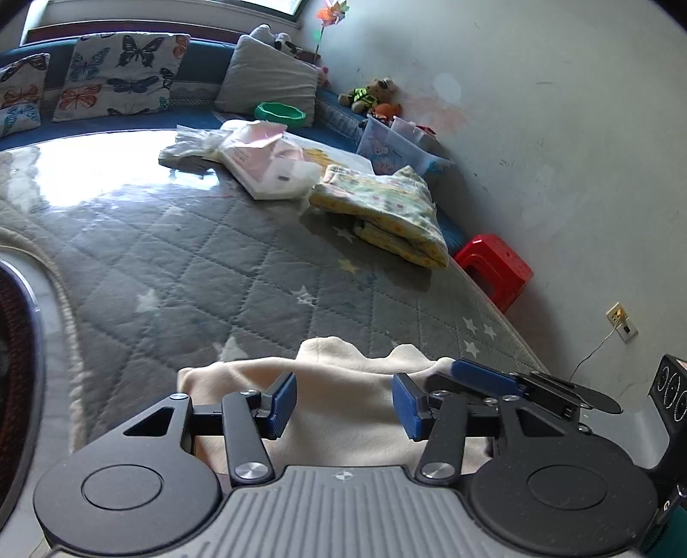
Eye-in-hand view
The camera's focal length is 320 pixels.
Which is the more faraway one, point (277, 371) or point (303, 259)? Point (303, 259).
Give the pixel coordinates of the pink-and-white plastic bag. (266, 159)
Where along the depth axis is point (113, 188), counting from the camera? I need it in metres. About 0.249 meters.
